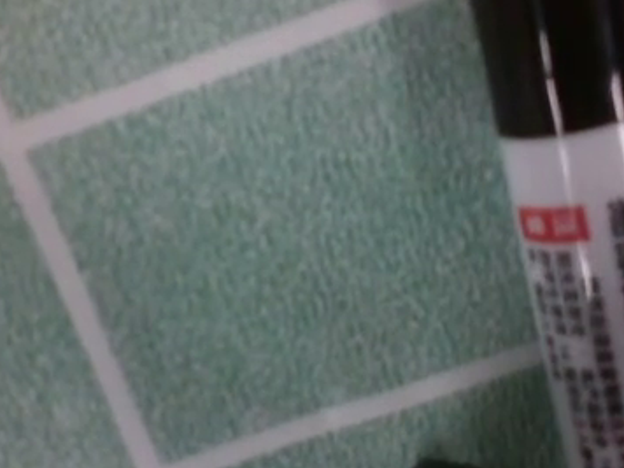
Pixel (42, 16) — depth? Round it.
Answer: ~4 inches
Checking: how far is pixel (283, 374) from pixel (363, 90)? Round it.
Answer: ~1 inch
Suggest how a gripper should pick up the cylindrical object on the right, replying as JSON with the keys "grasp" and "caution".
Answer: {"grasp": "close the jaws across the white barrel, on opposite sides of its narrow width", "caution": "avoid pulling on the black end, as it may be a cap that comes off"}
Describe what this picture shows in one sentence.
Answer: A blurry close-up shows part of a marker-like pen with a black end and a white printed barrel over a mottled green surface with pale lines.
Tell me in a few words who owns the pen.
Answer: Can't tell from the photo.
